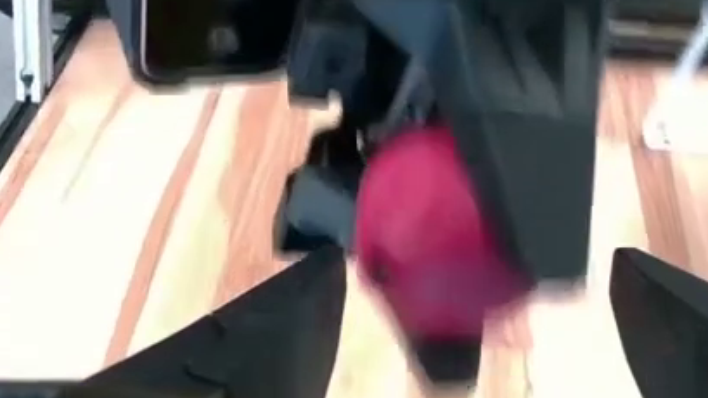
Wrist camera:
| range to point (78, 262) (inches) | 16.3 |
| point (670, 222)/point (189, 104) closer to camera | point (670, 222) |
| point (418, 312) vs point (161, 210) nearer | point (418, 312) |
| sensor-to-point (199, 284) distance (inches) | 15.7 |
